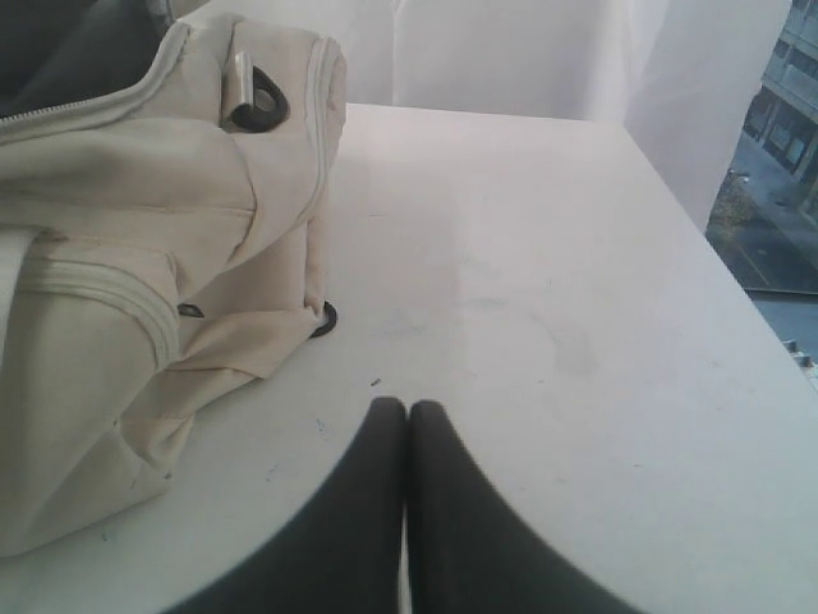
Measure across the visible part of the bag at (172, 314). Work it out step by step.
Actual size ≈ 21.8 cm
Edge pixels: (172, 27), (172, 480)
Size in the image = 480 - 27 = 453 px
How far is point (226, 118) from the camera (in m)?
0.31
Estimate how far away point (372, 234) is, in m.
0.49
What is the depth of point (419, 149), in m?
0.62
